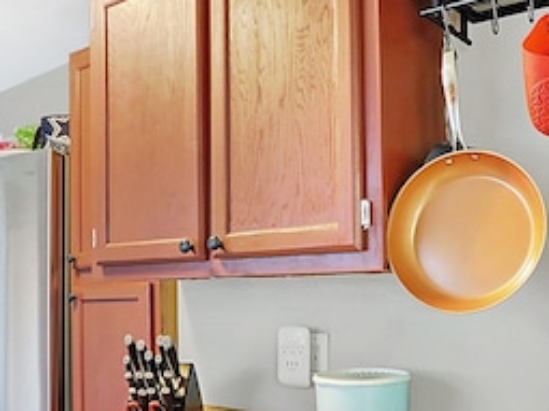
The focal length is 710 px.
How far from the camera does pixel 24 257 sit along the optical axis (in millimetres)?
2633

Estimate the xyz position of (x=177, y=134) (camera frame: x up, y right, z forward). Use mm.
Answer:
(158, -222, 1684)

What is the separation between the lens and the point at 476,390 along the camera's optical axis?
1.45 meters

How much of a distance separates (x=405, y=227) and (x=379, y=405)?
0.37 meters

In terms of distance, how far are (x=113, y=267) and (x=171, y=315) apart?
35 cm

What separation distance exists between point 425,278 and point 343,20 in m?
0.52

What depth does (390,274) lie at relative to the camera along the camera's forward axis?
1.52 metres

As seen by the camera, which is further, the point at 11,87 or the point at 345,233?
the point at 11,87

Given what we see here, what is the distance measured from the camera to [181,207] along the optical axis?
165cm

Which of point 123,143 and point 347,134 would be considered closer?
point 347,134

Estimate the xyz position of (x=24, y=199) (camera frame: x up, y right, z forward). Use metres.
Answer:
(0.01, -0.91, 2.66)

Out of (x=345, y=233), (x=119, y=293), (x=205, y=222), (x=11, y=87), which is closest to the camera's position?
(x=345, y=233)

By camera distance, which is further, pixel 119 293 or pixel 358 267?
pixel 119 293

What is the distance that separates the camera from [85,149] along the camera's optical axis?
2.53m

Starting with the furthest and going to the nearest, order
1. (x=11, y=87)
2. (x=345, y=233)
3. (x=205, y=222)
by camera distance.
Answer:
1. (x=11, y=87)
2. (x=205, y=222)
3. (x=345, y=233)

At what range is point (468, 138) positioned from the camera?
154cm

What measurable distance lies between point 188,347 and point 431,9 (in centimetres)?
115

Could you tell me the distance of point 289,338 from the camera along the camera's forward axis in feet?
5.80

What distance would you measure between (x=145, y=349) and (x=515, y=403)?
0.92 meters

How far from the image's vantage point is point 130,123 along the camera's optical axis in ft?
5.90

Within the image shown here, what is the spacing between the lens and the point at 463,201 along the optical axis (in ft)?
4.56

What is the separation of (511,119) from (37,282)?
1792 millimetres

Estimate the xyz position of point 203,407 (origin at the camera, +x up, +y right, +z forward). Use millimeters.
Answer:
(-547, -192, 1862)
